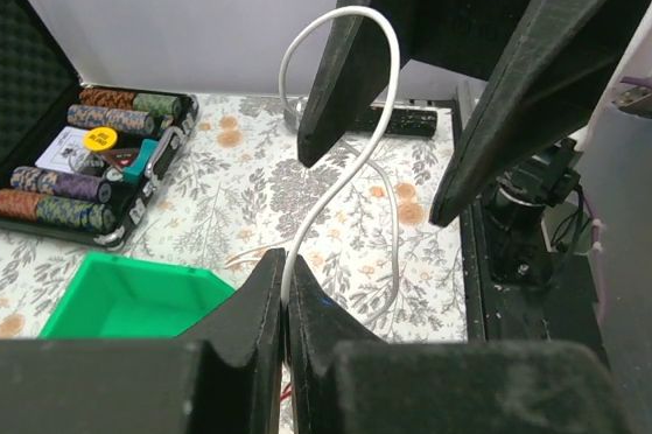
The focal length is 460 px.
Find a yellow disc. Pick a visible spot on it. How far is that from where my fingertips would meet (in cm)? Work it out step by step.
Where the fingertips would meet: pixel (285, 263), depth ≈ 14.9 cm
Yellow disc: pixel (100, 139), depth ≈ 69.8 cm
Forward = object depth − fingertip depth = 69.8 − 14.9 = 54.9 cm
Right of the fingertips ≈ -28.7 cm
Down from the fingertips ≈ -12.4 cm
Straight-line distance = √(forward² + right² + down²) = √(54.9² + (-28.7)² + (-12.4)²) = 63.2 cm
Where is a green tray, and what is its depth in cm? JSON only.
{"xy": [118, 298], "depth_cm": 54.1}
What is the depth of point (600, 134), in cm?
68.4
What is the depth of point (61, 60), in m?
0.75
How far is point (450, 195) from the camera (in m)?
0.12
